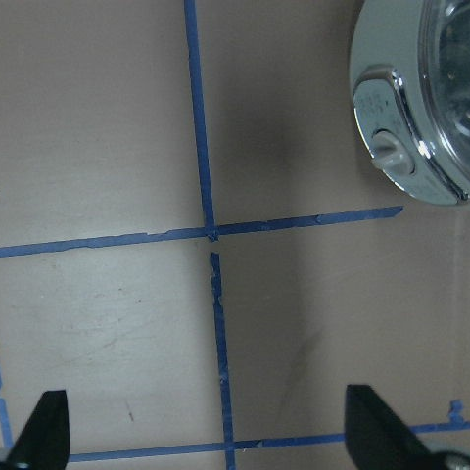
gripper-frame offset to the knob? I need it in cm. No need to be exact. 16 centimetres right, 10 centimetres up, 19 centimetres forward
